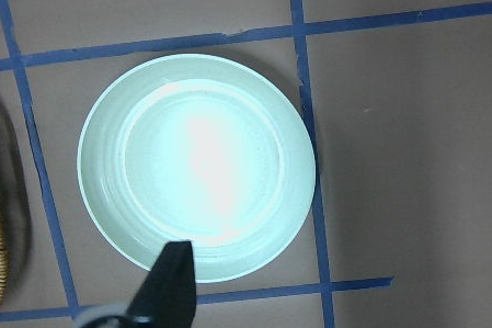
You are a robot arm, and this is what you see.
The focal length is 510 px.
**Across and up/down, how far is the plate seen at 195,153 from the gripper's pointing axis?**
Left 11.6 cm, down 4.0 cm

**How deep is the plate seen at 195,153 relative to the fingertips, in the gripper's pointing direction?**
Approx. 27.7 cm

